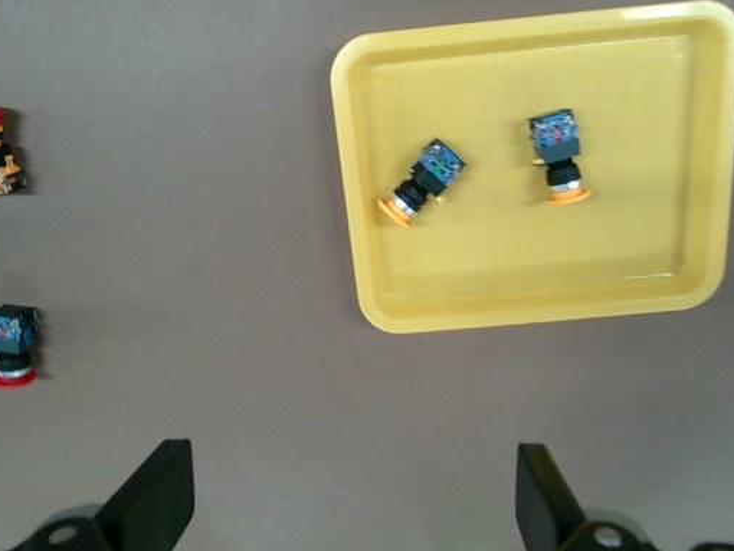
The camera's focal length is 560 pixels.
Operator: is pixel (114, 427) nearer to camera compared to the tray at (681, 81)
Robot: No
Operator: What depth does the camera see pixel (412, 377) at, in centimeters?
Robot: 56.9
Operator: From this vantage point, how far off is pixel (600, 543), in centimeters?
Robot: 10.2
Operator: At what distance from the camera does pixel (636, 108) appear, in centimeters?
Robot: 46.4
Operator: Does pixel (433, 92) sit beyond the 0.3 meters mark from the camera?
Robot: Yes
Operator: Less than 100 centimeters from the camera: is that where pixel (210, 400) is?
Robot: Yes
